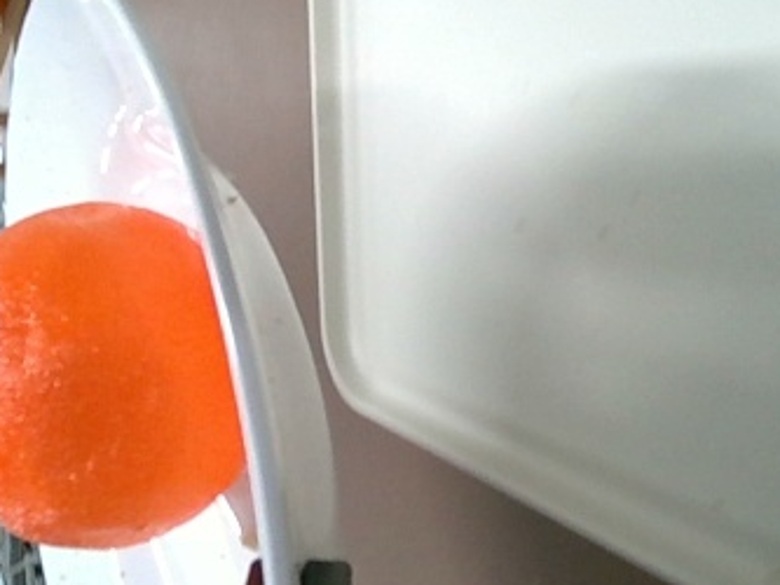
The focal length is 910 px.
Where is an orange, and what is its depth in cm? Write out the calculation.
Position in the image: (97, 424)
Endpoints: (52, 211), (119, 546)
Size in the image = √((119 - 52)² + (546 - 211)²) = 342 px
Real size ≈ 6.7 cm
Depth = focal length × real size / size in the image = 910 × 6.7 / 342 = 17.8 cm
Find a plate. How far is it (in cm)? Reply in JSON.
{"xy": [97, 132], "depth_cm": 23.1}
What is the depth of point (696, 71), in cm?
23.3
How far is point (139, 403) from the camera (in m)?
0.17
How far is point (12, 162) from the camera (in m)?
0.27
